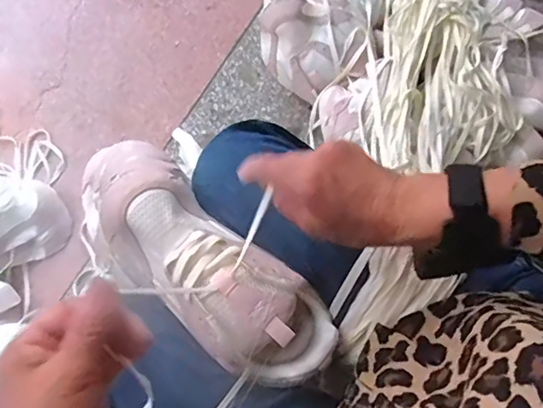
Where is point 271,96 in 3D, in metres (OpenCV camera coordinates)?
(-0.001, -0.205, 1.032)

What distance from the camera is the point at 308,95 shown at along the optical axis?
957 millimetres

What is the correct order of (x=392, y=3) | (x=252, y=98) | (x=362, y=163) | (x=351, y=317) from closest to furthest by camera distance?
1. (x=362, y=163)
2. (x=351, y=317)
3. (x=392, y=3)
4. (x=252, y=98)

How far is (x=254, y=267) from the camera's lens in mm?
473

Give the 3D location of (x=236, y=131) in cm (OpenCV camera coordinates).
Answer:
(-3.6, -7.5, 56.0)

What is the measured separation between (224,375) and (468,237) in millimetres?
236

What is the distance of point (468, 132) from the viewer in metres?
0.85

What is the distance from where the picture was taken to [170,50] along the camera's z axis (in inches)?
41.79

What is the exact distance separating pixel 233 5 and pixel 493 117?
0.56m

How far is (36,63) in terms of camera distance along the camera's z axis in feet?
3.50

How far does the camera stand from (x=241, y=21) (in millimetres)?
1083

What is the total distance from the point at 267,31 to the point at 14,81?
0.52 metres

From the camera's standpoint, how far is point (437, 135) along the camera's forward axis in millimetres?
798

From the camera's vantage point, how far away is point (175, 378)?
0.47 metres

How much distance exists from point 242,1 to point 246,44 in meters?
0.10

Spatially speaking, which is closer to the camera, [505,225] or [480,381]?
[480,381]

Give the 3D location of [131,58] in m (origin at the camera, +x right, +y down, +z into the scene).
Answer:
(-0.273, -0.283, 1.053)

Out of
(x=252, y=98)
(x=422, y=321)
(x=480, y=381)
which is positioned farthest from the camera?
(x=252, y=98)

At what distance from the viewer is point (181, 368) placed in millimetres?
465

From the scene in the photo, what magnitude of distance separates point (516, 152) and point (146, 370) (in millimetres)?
701

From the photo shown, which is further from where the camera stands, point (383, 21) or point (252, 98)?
point (252, 98)

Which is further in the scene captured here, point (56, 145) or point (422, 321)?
point (56, 145)

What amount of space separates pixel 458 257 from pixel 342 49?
0.57 m
